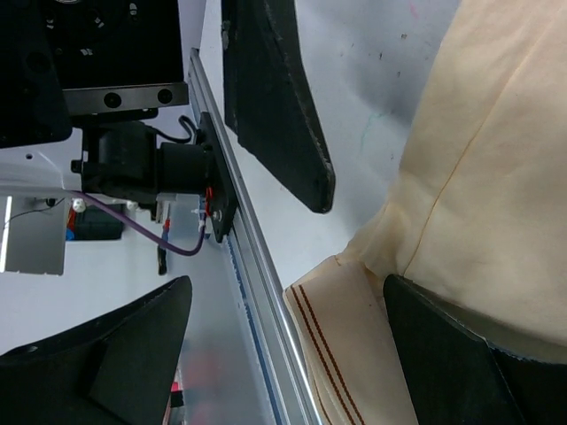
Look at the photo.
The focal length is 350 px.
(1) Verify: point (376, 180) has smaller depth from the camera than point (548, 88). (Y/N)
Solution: N
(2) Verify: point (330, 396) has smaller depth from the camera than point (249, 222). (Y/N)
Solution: Y
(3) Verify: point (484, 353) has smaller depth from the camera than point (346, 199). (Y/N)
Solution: Y
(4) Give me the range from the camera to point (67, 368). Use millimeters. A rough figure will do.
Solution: Roughly 70 mm.
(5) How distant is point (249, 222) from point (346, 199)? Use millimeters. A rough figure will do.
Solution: It comes to 155 mm.
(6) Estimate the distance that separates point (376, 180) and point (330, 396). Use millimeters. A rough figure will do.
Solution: About 98 mm.
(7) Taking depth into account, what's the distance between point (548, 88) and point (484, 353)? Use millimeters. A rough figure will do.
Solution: About 71 mm, straight-line.
